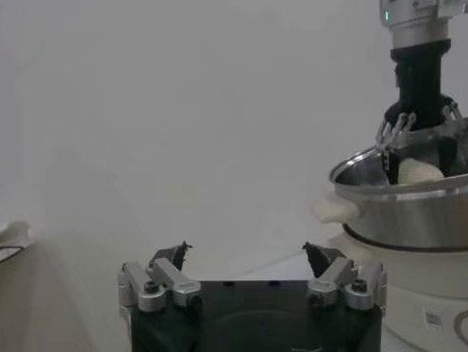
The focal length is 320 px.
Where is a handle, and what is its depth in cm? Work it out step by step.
Position in the image: (333, 209)
Edges: (311, 208), (358, 208)
Size in the image = 358 - 311 = 47 px
Actual size ≈ 6.1 cm
Depth = focal length × actual size / size in the image = 320 × 6.1 / 47 = 41.5 cm
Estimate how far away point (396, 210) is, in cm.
32.2
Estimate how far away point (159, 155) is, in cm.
66.8
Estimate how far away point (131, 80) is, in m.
0.644
